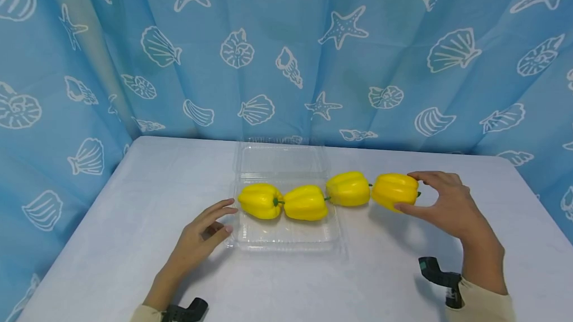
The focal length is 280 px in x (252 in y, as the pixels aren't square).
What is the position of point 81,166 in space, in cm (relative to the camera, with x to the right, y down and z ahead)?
(-44.0, 1.4, 56.1)

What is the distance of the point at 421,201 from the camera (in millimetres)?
520

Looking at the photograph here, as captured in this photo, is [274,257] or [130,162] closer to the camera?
[274,257]

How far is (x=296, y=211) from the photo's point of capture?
1.861 feet

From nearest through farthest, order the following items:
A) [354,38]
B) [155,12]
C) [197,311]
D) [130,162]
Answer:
[197,311] → [155,12] → [354,38] → [130,162]

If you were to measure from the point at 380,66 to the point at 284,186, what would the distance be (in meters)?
0.36

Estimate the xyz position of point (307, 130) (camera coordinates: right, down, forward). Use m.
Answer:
(0.055, -0.089, 0.734)

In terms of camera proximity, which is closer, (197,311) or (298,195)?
(197,311)

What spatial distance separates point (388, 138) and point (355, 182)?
24.7 centimetres

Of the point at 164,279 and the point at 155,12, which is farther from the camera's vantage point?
the point at 155,12

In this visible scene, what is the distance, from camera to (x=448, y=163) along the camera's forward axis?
77.2 centimetres

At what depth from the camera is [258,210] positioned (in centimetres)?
55.6

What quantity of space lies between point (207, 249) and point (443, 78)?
62.5 cm

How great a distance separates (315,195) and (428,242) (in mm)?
245

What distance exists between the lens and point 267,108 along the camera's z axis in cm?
70.9

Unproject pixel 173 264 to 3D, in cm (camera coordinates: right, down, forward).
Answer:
(-19.1, 19.3, 46.0)

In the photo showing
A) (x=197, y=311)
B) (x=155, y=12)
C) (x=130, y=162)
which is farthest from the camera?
(x=130, y=162)

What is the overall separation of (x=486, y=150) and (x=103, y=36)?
3.342 ft

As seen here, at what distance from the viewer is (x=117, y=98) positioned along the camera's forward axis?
689 millimetres

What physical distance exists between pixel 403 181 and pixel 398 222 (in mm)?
128

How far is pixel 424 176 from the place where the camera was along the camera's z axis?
0.52 metres

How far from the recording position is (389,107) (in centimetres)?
69.2

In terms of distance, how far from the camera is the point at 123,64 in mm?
620
